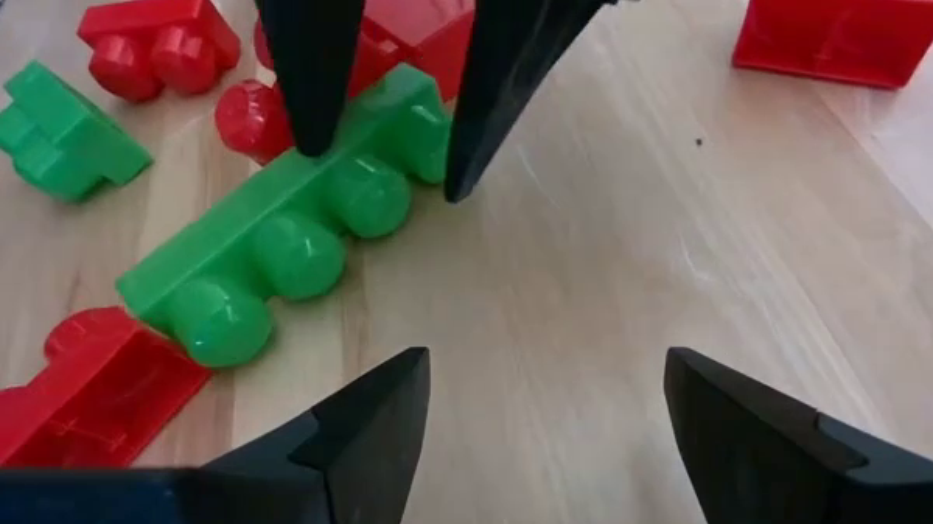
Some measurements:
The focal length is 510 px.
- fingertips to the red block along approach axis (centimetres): 11.3
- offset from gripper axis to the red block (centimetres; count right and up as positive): [+12.0, +7.6]
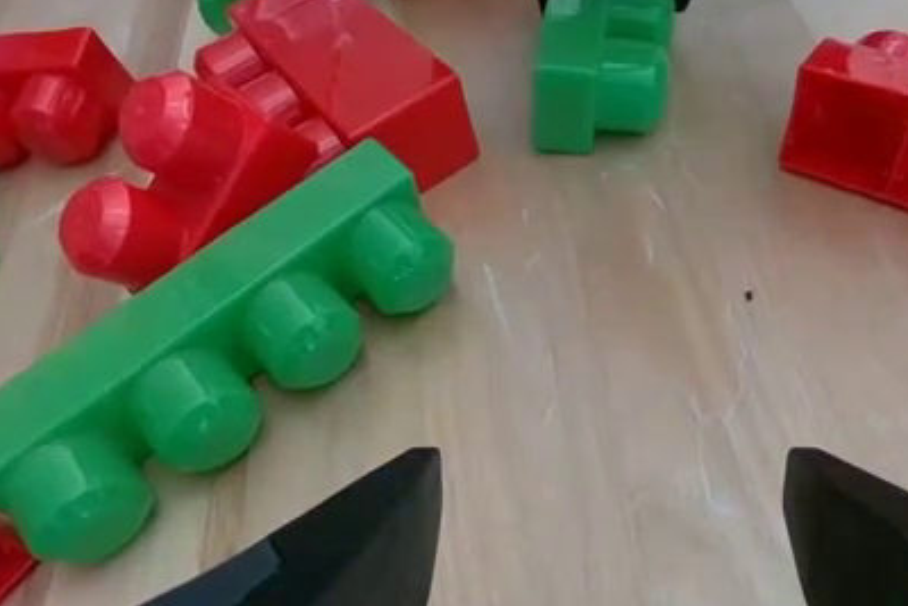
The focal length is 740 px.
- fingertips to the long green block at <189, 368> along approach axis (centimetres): 6.7
